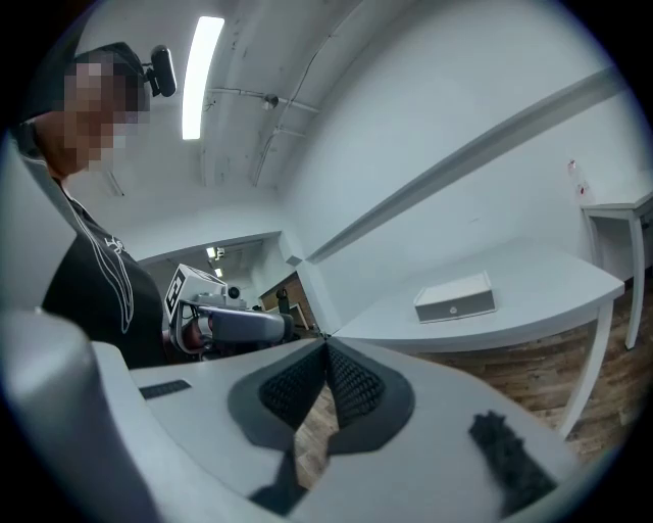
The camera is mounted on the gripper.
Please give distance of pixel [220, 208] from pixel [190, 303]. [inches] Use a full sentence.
The 3D distance between pixel [220, 208] and pixel [190, 303] comes to 110.4 inches.
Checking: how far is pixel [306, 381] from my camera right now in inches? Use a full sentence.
In this image, the depth of pixel [306, 381] is roughly 3.2 inches.
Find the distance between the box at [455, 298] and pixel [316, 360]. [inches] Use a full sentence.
As the crow flies, the box at [455, 298] to pixel [316, 360] is 17.4 inches.
